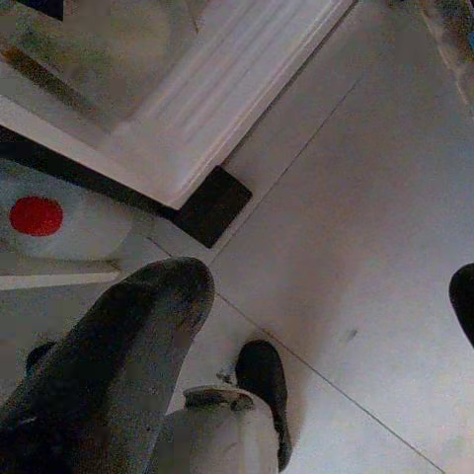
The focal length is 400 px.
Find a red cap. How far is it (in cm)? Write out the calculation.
Location: (36, 216)
Endpoints: (32, 235), (39, 198)
Size in pixels = sqrt((39 - 32)^2 + (235 - 198)^2) = 38 px
Actual size ≈ 4.1 cm
Distance from the camera = focal length * actual size / size in pixels = 400 * 4.1 / 38 = 43.2 cm
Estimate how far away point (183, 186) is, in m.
0.595
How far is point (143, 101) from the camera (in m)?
0.571
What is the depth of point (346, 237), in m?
0.683
